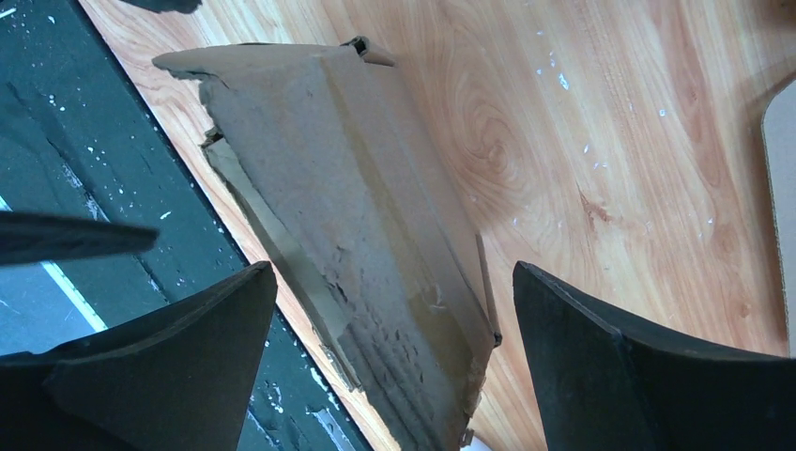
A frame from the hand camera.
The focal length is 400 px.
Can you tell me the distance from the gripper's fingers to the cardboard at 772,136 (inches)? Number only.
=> 7.5
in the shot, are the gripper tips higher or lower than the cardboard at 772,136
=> lower
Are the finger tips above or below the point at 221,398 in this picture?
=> above
